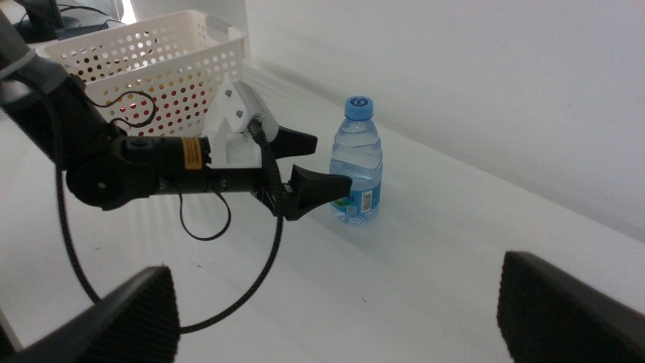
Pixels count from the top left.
[request] tcp to the bottle at 357,154 along the approach axis, how far
Reply in plain English.
[reply] The bottle at 357,154 is 39.9cm ahead.
[request] By how much, and which way, is the bottle at 357,154 off to the side of the gripper? Reply in plain English.
[reply] Estimate: 3.3cm to the right.
